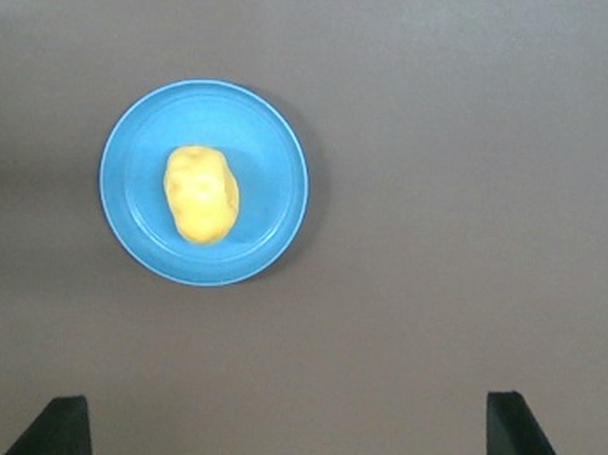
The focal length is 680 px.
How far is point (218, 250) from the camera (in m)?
0.661
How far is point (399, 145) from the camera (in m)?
0.655
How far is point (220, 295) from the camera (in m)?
0.680
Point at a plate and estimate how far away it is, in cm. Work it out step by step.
Location: (218, 114)
Edges: (100, 183), (307, 183)
Size in pixels = 307 − 100 = 207 px
True size ≈ 19.9 cm
Depth = focal length × true size ÷ size in pixels = 680 × 19.9 ÷ 207 = 65.4 cm
